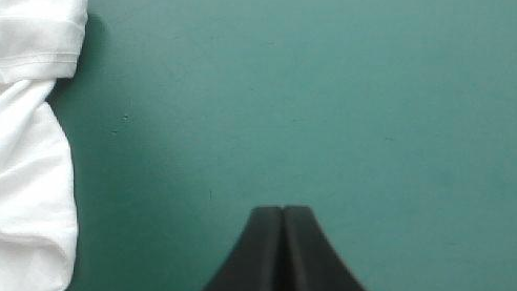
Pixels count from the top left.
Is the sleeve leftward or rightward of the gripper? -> Left.
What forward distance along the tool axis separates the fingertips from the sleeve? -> 10.1 inches.
